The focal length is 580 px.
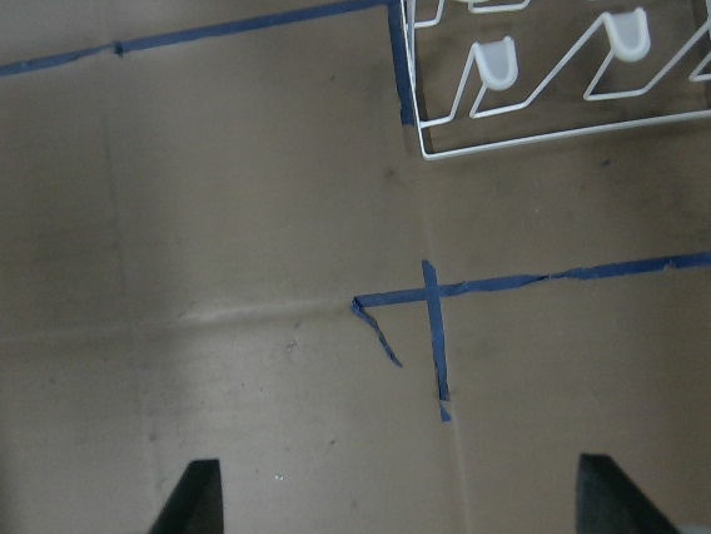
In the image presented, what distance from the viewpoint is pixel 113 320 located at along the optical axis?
49.1 cm

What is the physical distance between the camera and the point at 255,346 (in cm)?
47.8

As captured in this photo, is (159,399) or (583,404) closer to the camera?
(583,404)

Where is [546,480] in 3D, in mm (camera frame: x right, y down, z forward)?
(148, 165, 453)

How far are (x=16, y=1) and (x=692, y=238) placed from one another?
592mm

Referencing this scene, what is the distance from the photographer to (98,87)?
0.492 metres

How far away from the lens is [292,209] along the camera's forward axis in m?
0.474

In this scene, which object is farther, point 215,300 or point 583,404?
point 215,300

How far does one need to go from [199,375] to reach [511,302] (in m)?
0.260

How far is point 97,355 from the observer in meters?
0.493

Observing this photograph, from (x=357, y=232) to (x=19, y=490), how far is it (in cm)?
36.7

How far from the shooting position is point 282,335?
1.560ft

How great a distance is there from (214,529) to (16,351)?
17.49 inches

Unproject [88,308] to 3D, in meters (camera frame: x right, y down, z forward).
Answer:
(-0.227, 0.036, 0.493)

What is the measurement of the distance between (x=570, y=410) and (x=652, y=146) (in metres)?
0.212

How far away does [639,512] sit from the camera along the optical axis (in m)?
0.117

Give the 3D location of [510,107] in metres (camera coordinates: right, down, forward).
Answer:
(0.120, -0.124, 0.450)

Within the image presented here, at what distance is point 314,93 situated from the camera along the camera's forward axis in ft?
1.547

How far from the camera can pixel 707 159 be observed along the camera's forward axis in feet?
1.441

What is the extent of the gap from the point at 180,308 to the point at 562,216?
316 millimetres

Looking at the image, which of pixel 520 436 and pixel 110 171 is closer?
pixel 520 436
